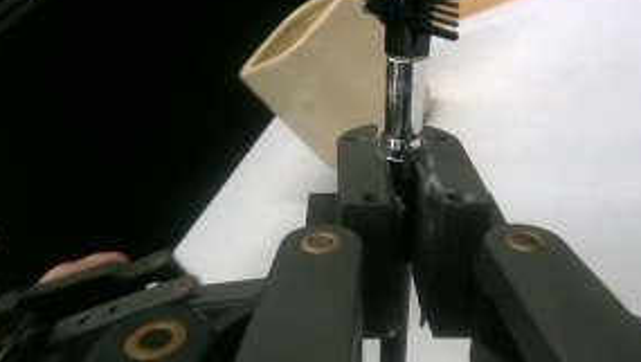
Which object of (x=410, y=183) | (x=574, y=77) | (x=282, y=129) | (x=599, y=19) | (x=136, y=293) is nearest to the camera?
(x=410, y=183)

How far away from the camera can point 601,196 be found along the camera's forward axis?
20.7cm

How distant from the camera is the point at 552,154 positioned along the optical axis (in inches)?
9.68

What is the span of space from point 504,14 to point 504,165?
0.600 feet

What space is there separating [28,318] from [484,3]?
45.9 cm

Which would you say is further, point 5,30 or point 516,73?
point 5,30

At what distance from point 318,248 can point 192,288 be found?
0.277 ft

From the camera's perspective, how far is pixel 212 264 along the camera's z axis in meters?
0.435

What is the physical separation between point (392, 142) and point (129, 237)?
1.149 metres

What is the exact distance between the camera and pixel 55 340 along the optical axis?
0.502 feet

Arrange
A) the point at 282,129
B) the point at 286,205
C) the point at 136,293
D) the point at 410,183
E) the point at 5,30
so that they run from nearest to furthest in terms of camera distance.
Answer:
the point at 410,183, the point at 136,293, the point at 286,205, the point at 282,129, the point at 5,30

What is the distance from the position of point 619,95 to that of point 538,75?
0.066m

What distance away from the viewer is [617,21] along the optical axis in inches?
11.12

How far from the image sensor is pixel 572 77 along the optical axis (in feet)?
0.903

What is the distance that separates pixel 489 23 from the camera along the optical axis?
395mm

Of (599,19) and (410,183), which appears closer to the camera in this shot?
(410,183)

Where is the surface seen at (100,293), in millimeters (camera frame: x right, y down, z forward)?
(-73, 37, 168)

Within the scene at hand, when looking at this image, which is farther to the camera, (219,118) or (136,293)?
(219,118)

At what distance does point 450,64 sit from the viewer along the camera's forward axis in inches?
15.41

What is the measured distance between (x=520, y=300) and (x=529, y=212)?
18.5cm

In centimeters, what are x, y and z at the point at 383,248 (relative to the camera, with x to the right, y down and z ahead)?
(1.1, 1.2, 8.5)

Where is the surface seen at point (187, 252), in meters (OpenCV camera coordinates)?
(-0.130, 0.071, 0.494)

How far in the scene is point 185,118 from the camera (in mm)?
1183
